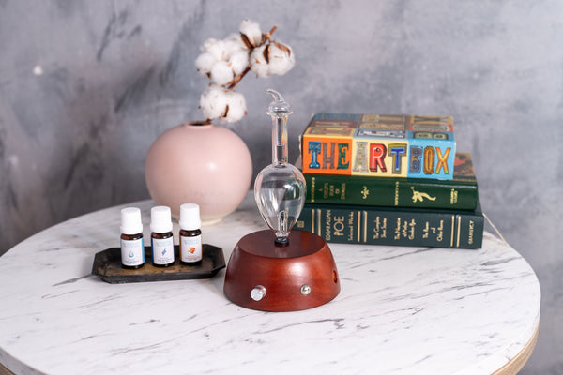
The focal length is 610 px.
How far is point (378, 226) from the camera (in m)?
1.077
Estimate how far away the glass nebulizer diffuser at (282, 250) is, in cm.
88.5
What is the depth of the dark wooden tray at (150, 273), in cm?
96.8
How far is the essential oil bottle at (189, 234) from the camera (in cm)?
97.3
